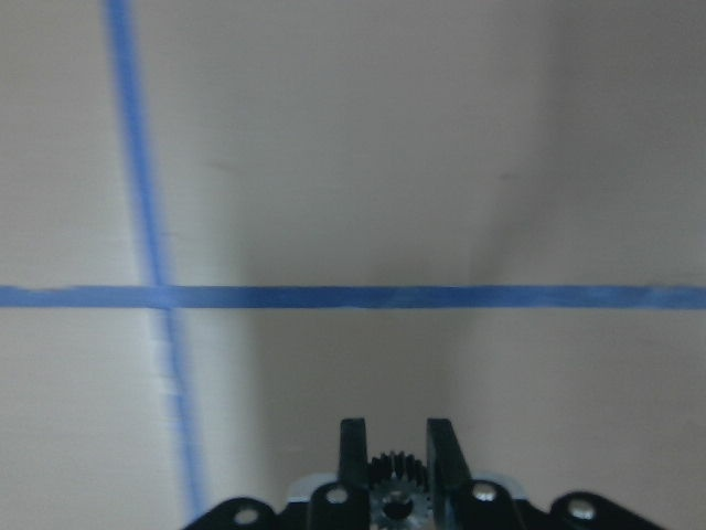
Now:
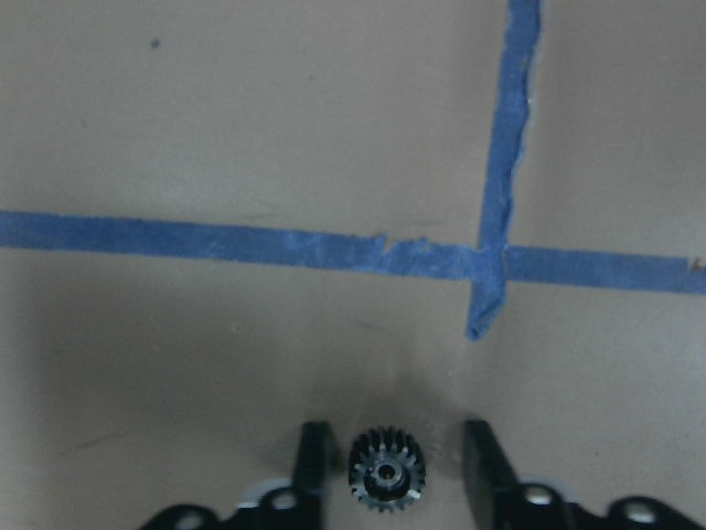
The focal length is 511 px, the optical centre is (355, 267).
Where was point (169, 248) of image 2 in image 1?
[501, 302]
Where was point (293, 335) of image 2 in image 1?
[580, 351]
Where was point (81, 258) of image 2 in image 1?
[444, 312]
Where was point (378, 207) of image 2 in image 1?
[639, 266]
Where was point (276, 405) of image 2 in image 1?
[566, 397]
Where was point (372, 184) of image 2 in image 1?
[635, 253]
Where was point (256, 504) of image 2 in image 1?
on the gripper
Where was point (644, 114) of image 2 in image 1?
out of view
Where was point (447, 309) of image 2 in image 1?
[683, 328]
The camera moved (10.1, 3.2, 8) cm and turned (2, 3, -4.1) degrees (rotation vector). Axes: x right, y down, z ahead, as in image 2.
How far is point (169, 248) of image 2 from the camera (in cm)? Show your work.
Same point in image 1: (501, 302)
Lens distortion: small
Without the rotation = (501, 302) rotated by (-2, -3, 4.1) degrees = (469, 329)
Parallax in x = 469 - 169 = 300 px
Pixels from centre = 469 - 355 = 114 px
Depth = (focal length × move right - pixels from centre × move ahead) / parallax = (511 × 10.1 - 114 × 8) / 300 = (5161.1 - 912) / 300 = 4249.1 / 300 = 14.2 cm
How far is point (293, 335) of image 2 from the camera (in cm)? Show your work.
Same point in image 1: (580, 351)
Lens distortion: small
Without the rotation = (580, 351) rotated by (-2, -3, 4.1) degrees = (543, 382)
Parallax in x = 543 - 293 = 250 px
Pixels from centre = 543 - 355 = 188 px
Depth = (focal length × move right - pixels from centre × move ahead) / parallax = (511 × 10.1 - 188 × 8) / 250 = (5161.1 - 1504) / 250 = 3657.1 / 250 = 14.6 cm
